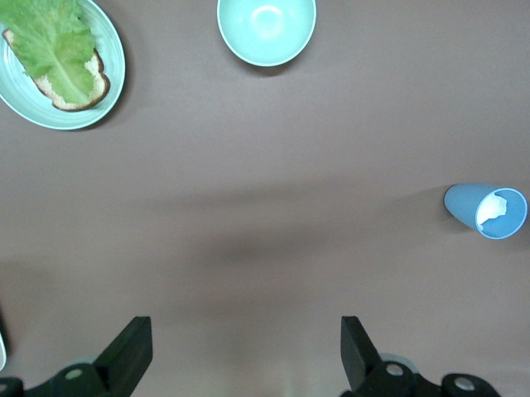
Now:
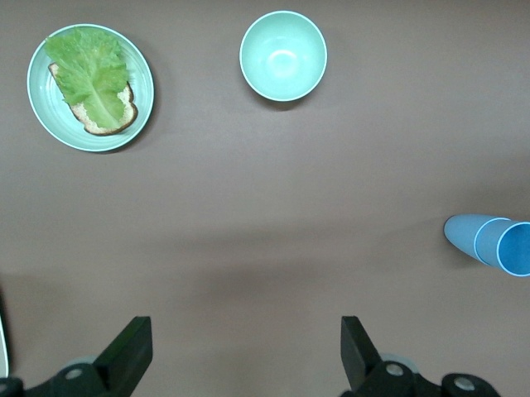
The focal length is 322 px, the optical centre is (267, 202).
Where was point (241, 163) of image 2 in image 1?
[226, 136]
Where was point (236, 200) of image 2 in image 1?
[223, 176]
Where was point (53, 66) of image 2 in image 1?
[7, 33]
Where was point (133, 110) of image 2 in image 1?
[104, 81]
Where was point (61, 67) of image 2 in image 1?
[16, 34]
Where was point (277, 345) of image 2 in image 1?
[272, 321]
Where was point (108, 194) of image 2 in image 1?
[87, 175]
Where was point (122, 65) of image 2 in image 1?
[86, 30]
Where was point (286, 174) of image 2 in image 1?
[276, 147]
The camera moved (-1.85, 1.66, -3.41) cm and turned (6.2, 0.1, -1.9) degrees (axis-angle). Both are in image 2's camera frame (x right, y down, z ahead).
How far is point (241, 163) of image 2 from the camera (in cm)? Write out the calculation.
Match in image 1: (226, 136)
Lens distortion: small
Without the rotation = (226, 136) rotated by (-6.2, -0.1, 1.9) degrees = (228, 170)
Disparity in x = 228 - 241 = -13 px
Pixels from centre = 228 - 267 = -39 px
Depth = (focal length * move right - pixels from centre * move ahead) / disparity = (322 * (-1.85) - (-39) * (-3.41)) / (-13) = (-595.7 - 132.99) / (-13) = -728.69 / (-13) = 56.1 cm
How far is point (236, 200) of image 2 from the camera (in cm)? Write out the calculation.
Match in image 1: (223, 176)
Lens distortion: small
Without the rotation = (223, 176) rotated by (-6.2, -0.1, 1.9) degrees = (223, 209)
Disparity in x = 223 - 236 = -13 px
Pixels from centre = 223 - 267 = -44 px
Depth = (focal length * move right - pixels from centre * move ahead) / disparity = (322 * (-1.85) - (-44) * (-3.41)) / (-13) = (-595.7 - 150.04) / (-13) = -745.74 / (-13) = 57.4 cm
